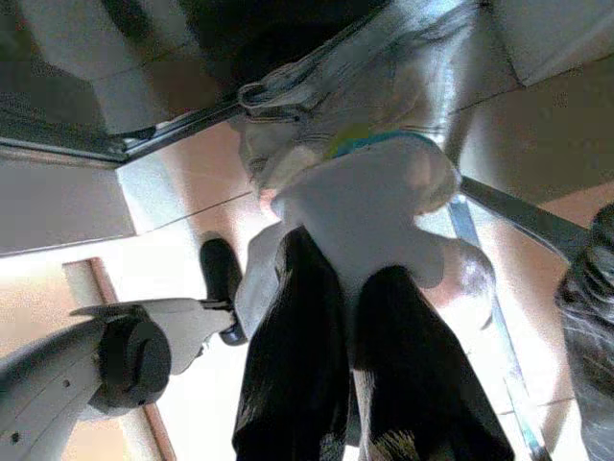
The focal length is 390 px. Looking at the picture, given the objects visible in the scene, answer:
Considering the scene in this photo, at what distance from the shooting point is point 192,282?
69.6 cm

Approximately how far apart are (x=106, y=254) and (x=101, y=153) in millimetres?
190

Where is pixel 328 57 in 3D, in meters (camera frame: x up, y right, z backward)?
(0.244, 0.031, -0.560)

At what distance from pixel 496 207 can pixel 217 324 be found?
0.402 meters

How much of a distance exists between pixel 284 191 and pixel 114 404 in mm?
304

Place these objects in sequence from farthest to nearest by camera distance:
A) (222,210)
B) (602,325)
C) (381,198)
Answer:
(222,210)
(602,325)
(381,198)

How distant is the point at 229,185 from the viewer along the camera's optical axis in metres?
0.664

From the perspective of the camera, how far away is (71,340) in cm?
30.8

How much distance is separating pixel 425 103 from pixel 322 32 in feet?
0.593

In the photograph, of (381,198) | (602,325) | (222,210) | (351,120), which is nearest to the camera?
(381,198)

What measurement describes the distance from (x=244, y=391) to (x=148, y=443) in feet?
2.671

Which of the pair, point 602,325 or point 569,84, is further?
point 569,84

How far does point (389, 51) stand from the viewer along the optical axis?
0.527 meters

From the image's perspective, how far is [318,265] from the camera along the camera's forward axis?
0.072 meters

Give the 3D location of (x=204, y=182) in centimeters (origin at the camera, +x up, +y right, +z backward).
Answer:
(7.4, -17.8, -67.4)

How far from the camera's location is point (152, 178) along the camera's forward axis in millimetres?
696

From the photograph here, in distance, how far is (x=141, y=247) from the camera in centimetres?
71.1

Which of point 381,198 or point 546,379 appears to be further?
point 546,379

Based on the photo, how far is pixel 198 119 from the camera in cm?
66.7

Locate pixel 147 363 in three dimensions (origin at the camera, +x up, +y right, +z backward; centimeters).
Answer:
(-12.1, -14.0, -33.9)

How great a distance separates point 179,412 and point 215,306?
300 mm

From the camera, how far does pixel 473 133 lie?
58.4 cm

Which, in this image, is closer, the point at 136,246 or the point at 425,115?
the point at 425,115
